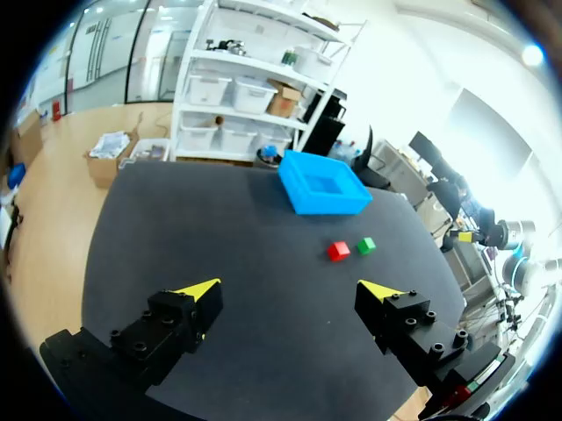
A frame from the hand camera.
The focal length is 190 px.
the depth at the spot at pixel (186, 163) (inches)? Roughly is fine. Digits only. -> 15
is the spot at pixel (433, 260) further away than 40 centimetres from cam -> yes
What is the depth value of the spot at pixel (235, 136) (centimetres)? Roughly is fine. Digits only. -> 135
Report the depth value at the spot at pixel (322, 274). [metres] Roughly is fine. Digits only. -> 0.34
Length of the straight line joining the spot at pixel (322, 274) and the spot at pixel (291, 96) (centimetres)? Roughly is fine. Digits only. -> 134
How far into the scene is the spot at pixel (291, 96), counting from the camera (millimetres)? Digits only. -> 1212
